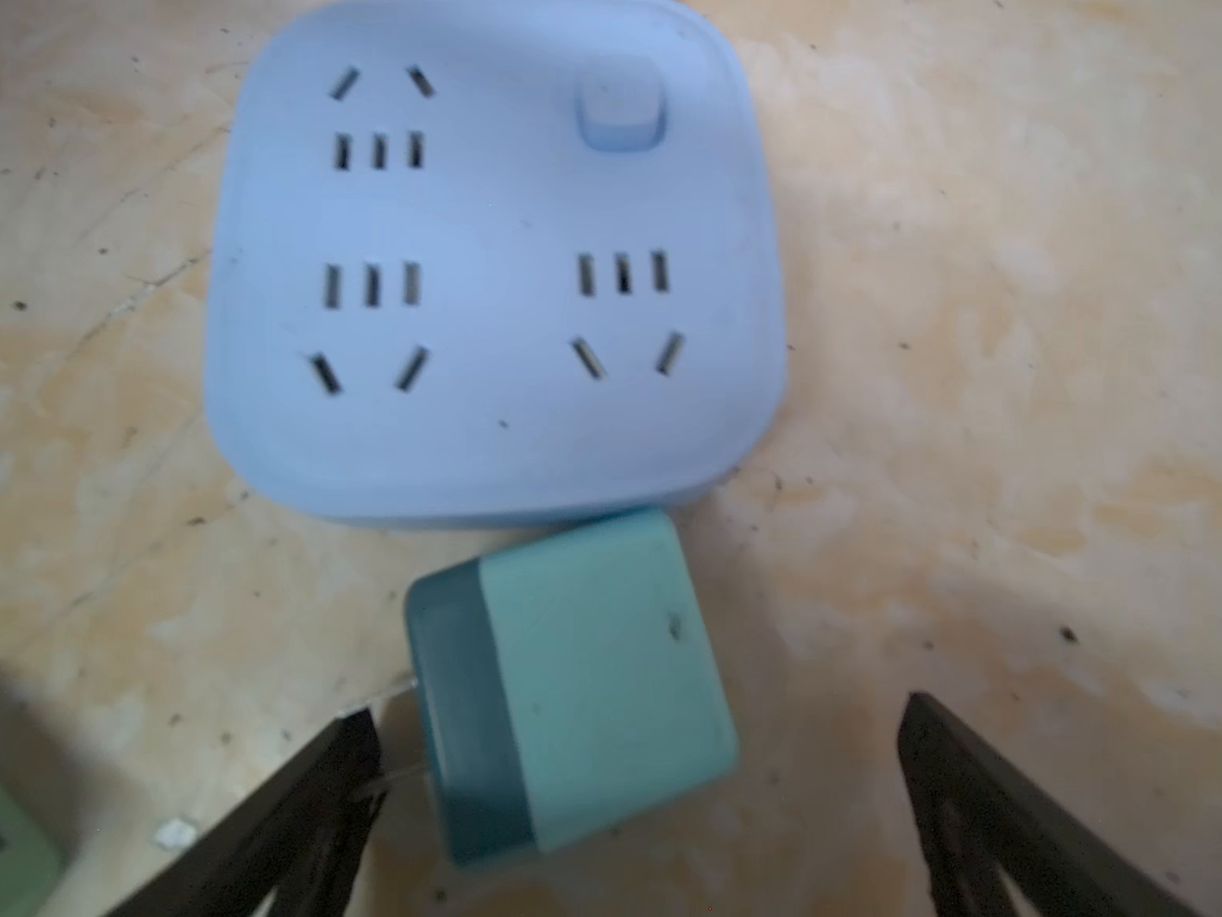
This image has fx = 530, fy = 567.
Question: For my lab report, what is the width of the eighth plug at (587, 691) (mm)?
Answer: 44mm

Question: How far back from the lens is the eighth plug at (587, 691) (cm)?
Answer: 8.0cm

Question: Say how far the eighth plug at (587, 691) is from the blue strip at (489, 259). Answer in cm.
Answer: 6.9cm

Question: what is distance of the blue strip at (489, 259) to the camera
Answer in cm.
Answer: 9.2cm

